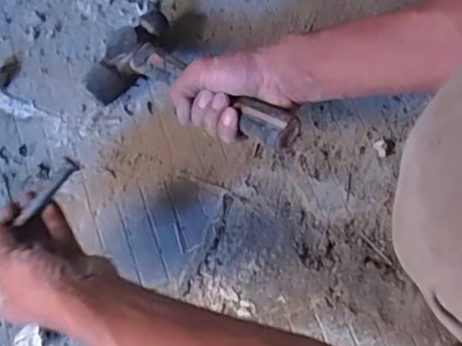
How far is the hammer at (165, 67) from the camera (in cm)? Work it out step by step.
Edges: (118, 29), (281, 151)
Actual size parallel to the image plane ≈ 19.9 cm
Size in pixels = √((281 − 118)² + (151 − 29)²) = 204 px
Focal length ≈ 580 px
Distance from the camera = focal length × actual size / size in pixels = 580 × 19.9 / 204 = 56.6 cm
